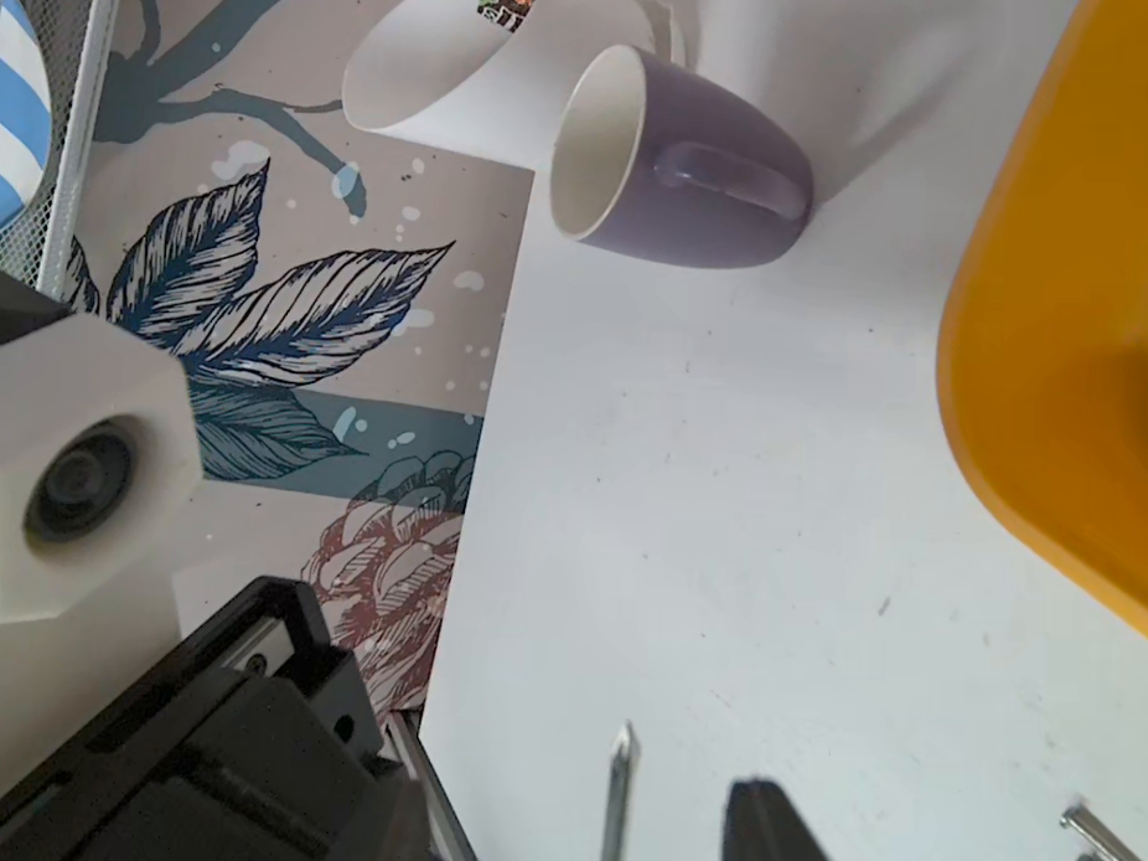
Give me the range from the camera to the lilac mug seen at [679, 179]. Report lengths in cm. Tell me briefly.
The lilac mug seen at [679, 179] appears at a camera distance of 32.8 centimeters.
